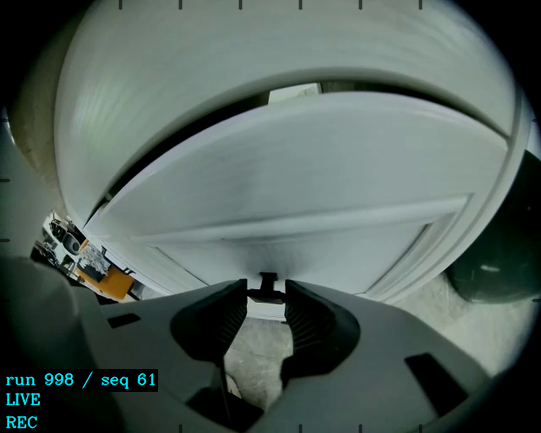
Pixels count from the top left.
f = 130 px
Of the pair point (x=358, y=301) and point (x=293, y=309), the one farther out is point (x=293, y=309).
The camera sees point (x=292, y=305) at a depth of 95 mm.
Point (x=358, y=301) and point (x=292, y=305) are 54 mm apart.
